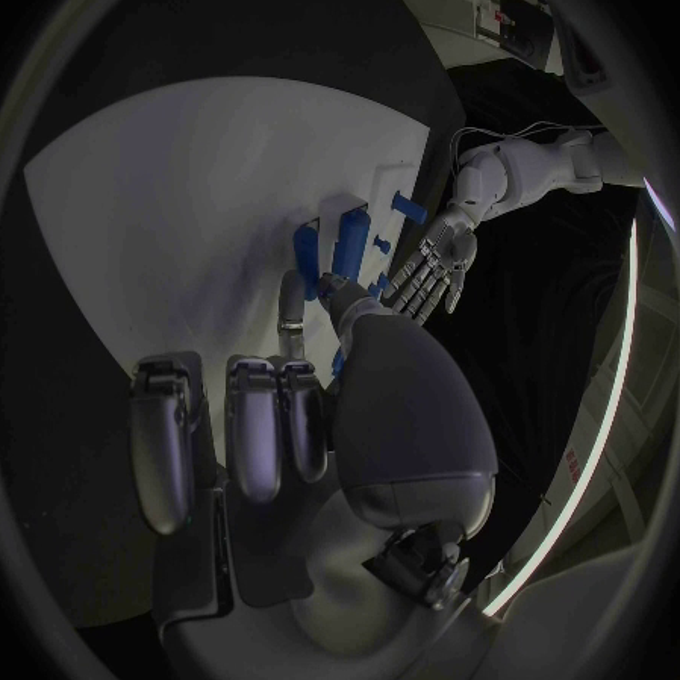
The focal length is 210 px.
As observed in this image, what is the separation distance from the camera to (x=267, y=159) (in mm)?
87

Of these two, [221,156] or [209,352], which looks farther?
[209,352]

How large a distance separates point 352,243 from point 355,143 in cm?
7.0

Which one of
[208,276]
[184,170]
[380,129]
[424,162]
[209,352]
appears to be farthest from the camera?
[424,162]

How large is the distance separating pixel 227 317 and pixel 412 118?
10.86 inches

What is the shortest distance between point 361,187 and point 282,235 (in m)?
0.10

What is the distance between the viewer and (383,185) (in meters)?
0.20

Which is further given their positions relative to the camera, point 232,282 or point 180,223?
point 232,282

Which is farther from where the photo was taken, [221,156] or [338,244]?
[338,244]

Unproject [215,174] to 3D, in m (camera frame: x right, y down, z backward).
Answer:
(-0.056, -0.060, -0.070)

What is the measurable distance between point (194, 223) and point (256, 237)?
0.131 feet

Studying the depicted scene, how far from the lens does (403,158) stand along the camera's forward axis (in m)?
0.22

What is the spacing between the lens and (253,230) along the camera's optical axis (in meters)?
0.10

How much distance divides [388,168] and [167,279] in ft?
0.72

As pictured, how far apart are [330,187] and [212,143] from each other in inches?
3.75

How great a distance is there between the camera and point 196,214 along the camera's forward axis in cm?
7.1

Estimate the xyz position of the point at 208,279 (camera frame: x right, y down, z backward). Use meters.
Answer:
(-0.070, -0.026, -0.093)

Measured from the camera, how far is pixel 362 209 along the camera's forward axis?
0.15 meters

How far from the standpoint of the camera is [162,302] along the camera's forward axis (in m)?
0.07

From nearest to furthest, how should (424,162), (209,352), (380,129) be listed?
(209,352) < (380,129) < (424,162)

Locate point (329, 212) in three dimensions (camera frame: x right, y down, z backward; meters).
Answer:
(-0.007, -0.073, -0.135)

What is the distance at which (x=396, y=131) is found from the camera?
6.77 inches

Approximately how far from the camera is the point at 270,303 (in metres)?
0.15
